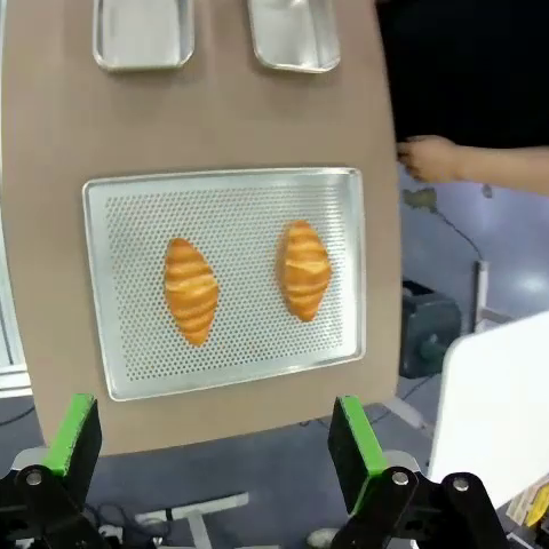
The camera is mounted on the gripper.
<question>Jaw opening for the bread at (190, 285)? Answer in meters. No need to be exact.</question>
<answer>0.07 m</answer>
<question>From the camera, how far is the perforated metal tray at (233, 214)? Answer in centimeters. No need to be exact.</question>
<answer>57 cm</answer>
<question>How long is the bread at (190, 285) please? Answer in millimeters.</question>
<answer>132 mm</answer>
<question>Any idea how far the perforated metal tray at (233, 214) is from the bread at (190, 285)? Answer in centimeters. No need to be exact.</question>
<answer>12 cm</answer>
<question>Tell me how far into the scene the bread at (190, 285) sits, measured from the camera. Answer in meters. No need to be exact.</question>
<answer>0.52 m</answer>
